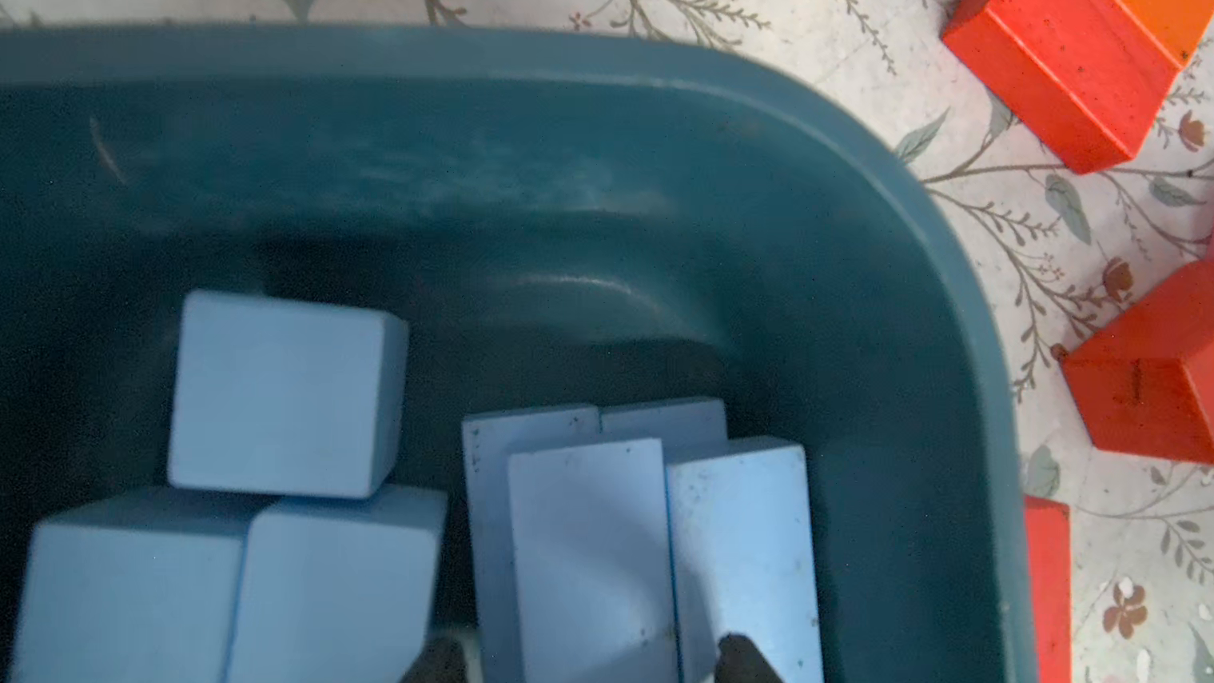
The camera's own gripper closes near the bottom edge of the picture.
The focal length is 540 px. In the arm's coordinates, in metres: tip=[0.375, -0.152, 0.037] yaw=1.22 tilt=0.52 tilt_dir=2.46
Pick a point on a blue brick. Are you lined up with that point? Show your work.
Blue brick: at (594, 550)
Going straight down, the gripper lands at: (603, 663)
Error right in the picture ≈ -0.002 m
Error up in the picture ≈ 0.020 m
Picture right, in the arm's axes = (cos(yaw), sin(yaw)) = (cos(1.22), sin(1.22)) = (0.344, 0.939)
Picture up, in the arm's axes = (-sin(yaw), cos(yaw)) = (-0.939, 0.344)
Move = error right × picture right + error up × picture up = -0.002 × (0.344, 0.939) + 0.020 × (-0.939, 0.344) = (-0.019, 0.005) m
New position = tip + move = (0.375, -0.152) + (-0.019, 0.005) = (0.356, -0.147) m
Distance to move = √((-0.019)² + 0.005²) = 0.01965 m
Lined up (within 0.02 m)? 0.01965 < 0.02, so yes
